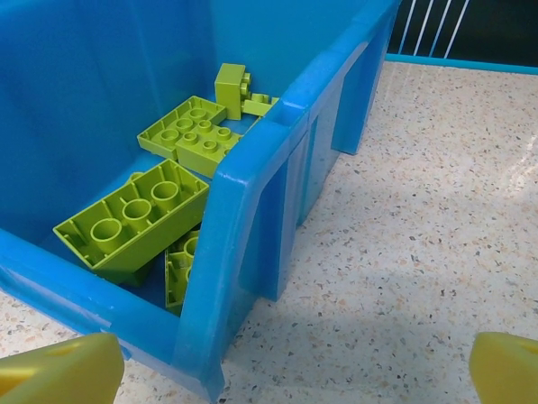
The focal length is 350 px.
(1) Depth reading at the green brick at 117,234, in centimeters? Leave out the unit.
Solution: 15.3
(2) Depth reading at the blue tray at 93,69, in centimeters? Leave out the unit.
Solution: 19.3
(3) Gripper-to-blue tray alignment offset, please. In centimeters, please. Leave out the unit. Positive means right and down.
Solution: (-11.1, -6.1)
(4) In which direction and by how much should the end effector translate sideways to align with the green brick at 117,234, in centimeters? Leave out the unit. Positive means right.
Solution: -7.7
